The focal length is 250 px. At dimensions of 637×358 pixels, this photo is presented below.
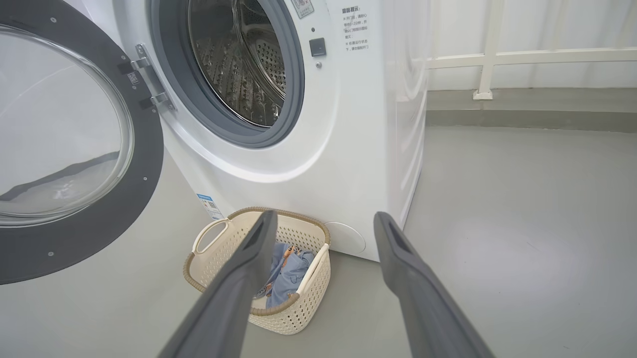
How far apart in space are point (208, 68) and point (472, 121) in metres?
1.00

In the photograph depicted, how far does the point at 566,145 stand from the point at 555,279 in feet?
1.93

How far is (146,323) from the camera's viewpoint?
1.965 feet

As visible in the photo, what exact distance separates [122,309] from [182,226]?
313mm

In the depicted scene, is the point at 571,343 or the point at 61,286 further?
the point at 61,286

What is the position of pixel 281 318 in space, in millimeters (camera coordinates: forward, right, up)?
(431, -63, -214)

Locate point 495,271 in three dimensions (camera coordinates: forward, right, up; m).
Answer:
(0.521, 0.388, -0.161)

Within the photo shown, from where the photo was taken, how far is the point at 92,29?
1.393ft

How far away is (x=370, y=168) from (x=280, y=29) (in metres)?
0.25

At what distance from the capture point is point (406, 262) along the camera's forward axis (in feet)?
0.26

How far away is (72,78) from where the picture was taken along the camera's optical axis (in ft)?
1.38

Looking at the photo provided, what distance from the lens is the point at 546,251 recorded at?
1.735ft

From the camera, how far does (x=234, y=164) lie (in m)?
0.60

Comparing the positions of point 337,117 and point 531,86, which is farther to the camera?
point 531,86

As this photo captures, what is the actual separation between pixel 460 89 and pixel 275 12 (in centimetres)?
108.4

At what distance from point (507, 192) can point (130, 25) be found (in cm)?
100.4

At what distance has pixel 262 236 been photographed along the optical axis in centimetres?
8.9

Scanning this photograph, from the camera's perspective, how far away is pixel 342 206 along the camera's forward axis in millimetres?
501

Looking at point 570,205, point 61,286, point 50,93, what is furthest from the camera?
point 61,286

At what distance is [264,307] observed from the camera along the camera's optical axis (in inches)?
21.83

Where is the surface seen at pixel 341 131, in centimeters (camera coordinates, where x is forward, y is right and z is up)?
(38.9, 3.8, 10.7)

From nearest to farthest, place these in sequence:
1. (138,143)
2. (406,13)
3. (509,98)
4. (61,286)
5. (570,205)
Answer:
(406,13) < (138,143) < (570,205) < (61,286) < (509,98)

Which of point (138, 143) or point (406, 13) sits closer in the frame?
point (406, 13)
